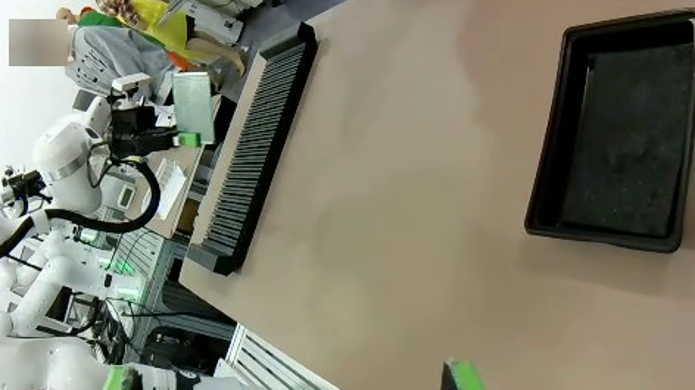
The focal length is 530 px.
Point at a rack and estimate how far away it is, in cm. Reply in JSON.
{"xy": [259, 143], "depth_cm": 97.4}
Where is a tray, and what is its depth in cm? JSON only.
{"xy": [619, 133], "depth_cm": 34.8}
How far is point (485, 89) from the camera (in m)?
0.525
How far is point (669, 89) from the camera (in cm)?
31.2
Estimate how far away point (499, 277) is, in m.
0.440
